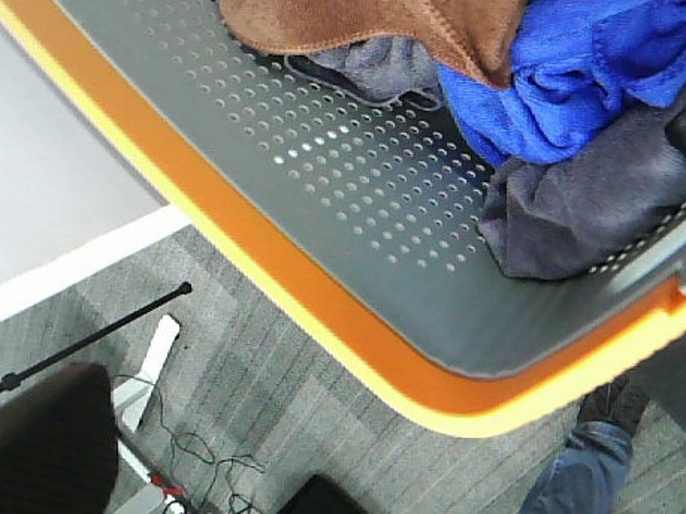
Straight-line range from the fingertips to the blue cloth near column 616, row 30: 21.3 cm.
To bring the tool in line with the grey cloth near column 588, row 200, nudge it right.
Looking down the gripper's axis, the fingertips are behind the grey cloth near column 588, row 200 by 18.1 cm.
